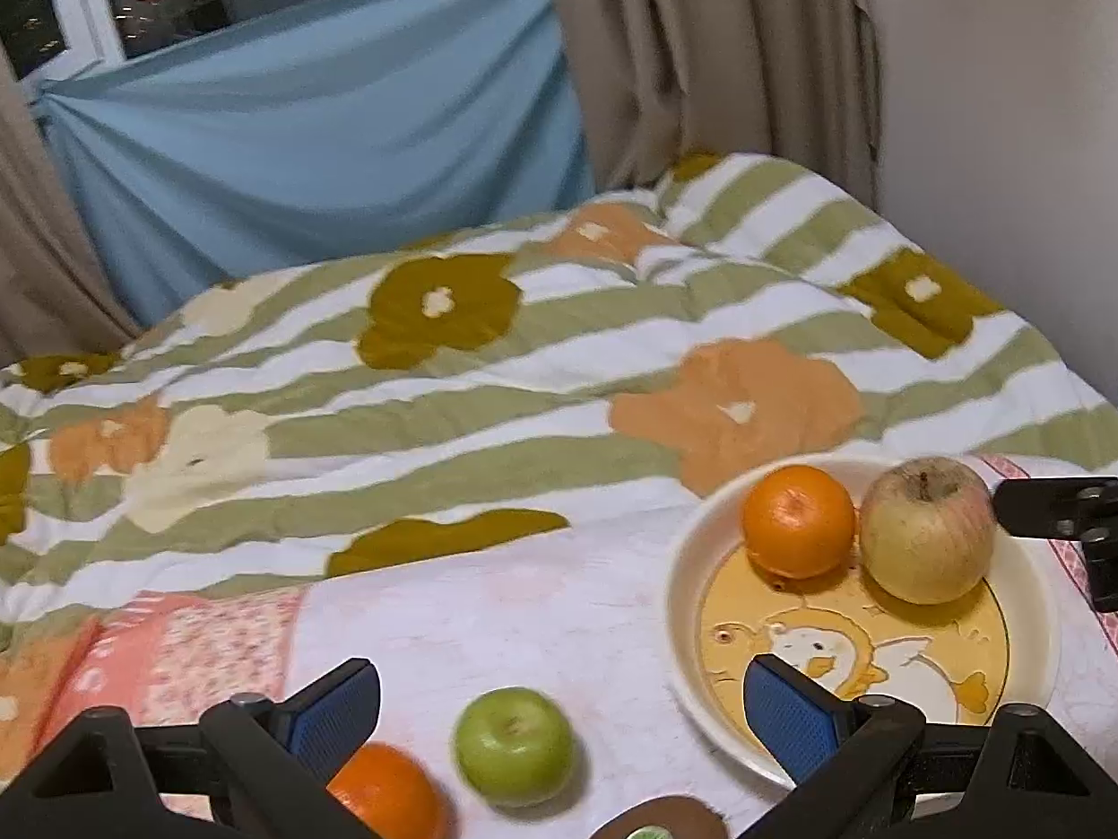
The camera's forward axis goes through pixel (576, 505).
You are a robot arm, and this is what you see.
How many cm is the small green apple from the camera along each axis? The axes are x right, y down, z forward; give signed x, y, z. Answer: -1.8, 9.1, 25.6
